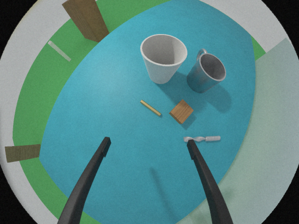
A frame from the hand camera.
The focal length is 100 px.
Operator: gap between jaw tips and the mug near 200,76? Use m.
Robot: 0.155 m
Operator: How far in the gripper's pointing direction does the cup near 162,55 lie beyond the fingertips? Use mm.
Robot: 145 mm
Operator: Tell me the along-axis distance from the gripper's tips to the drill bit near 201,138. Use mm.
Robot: 62 mm
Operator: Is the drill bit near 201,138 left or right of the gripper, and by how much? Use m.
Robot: 0.120 m to the right
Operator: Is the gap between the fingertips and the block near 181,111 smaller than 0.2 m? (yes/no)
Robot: yes
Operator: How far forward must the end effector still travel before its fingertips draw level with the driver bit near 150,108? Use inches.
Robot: 4.1 in
